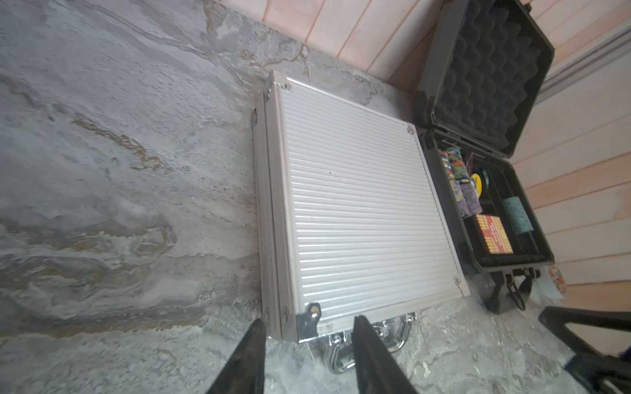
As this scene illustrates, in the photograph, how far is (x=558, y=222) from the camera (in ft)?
1.828

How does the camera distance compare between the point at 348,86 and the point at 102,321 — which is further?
the point at 348,86

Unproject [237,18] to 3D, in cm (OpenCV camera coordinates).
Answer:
(-9.6, -22.5, 29.0)

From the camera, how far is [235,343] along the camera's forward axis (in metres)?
0.166

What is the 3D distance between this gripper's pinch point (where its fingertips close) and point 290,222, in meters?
0.069

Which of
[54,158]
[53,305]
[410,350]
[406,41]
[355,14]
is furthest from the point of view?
[406,41]

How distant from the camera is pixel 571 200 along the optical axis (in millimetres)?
543

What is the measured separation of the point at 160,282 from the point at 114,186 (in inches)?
2.94

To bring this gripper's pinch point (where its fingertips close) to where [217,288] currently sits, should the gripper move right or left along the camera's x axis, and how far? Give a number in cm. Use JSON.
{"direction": "left", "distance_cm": 7.2}

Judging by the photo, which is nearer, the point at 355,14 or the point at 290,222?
the point at 290,222

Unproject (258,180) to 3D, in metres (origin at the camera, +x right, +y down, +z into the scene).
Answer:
(-0.049, -0.019, 0.211)

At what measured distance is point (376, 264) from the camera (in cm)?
17.7

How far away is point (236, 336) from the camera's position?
16.8 cm

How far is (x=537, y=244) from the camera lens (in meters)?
0.440

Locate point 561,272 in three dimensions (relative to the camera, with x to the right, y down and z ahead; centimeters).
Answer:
(62.1, 16.3, 54.3)

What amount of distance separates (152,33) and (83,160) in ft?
0.475

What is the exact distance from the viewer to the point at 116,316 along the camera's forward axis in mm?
140

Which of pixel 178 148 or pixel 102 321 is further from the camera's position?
pixel 178 148

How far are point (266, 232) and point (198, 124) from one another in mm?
120

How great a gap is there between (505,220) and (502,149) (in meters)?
0.164

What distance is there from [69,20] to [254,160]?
185mm

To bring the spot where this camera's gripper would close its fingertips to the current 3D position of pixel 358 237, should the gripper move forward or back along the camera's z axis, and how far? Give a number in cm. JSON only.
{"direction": "forward", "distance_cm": 8.3}

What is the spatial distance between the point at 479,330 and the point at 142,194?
437 mm

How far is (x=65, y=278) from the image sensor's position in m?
0.134

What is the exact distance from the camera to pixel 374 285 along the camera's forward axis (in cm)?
16.9

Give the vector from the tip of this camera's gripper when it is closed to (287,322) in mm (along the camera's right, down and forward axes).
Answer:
(-14, 21, 43)

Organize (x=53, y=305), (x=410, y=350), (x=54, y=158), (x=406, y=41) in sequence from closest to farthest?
1. (x=53, y=305)
2. (x=54, y=158)
3. (x=410, y=350)
4. (x=406, y=41)
